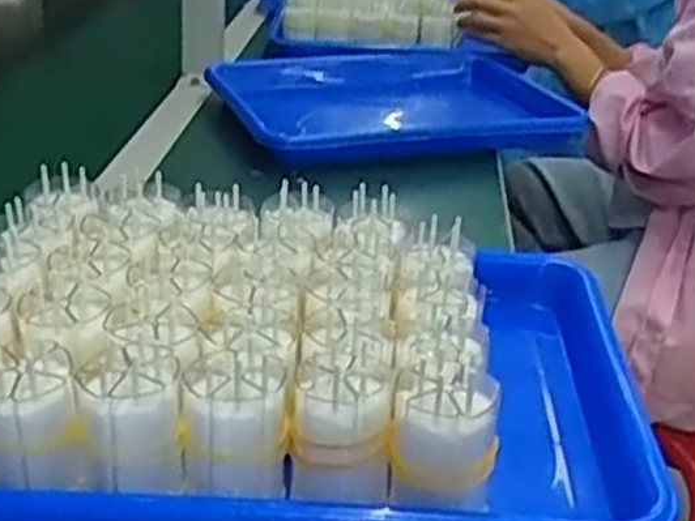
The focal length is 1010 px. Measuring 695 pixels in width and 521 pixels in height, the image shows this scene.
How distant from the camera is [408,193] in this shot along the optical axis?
0.92 meters

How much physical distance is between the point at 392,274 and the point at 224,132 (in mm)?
482

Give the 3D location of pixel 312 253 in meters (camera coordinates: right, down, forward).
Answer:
(-0.017, -0.003, 0.509)

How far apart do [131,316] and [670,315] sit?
770 mm

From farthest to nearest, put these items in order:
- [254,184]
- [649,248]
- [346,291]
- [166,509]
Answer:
1. [649,248]
2. [254,184]
3. [346,291]
4. [166,509]

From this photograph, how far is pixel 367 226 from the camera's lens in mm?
525

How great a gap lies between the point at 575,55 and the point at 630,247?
0.755 feet

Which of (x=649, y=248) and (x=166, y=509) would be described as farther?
(x=649, y=248)

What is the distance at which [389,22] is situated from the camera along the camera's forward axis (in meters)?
1.17

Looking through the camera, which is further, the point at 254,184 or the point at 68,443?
the point at 254,184

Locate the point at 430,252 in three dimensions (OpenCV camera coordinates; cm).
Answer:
(4.2, -0.4, 51.1)

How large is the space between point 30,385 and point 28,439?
0.066 feet

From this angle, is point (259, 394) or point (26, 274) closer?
point (259, 394)

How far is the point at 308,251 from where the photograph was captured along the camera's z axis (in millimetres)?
510

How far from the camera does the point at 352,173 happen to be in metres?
0.91

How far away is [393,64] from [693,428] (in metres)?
0.52

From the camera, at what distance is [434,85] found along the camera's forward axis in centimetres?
109.5

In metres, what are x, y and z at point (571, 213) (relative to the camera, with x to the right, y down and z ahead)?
(0.313, -0.066, 1.404)

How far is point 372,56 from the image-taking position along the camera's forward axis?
114.8 centimetres

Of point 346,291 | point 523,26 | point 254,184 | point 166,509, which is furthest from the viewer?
point 523,26

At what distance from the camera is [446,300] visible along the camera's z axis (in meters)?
0.46

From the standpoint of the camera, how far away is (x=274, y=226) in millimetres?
520

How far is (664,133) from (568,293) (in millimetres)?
524
